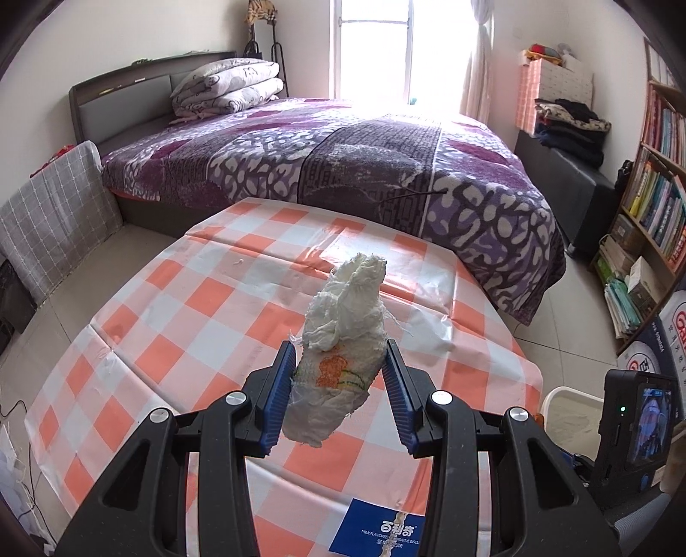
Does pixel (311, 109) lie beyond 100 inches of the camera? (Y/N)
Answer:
N
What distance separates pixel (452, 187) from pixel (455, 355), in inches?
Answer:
About 12.4 inches
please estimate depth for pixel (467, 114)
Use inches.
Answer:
About 65.5 inches
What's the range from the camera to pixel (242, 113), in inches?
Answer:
About 47.5 inches
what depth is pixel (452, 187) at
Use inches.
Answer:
About 16.9 inches
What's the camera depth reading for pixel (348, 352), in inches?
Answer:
About 4.0 inches
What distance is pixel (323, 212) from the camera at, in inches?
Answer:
About 19.4 inches
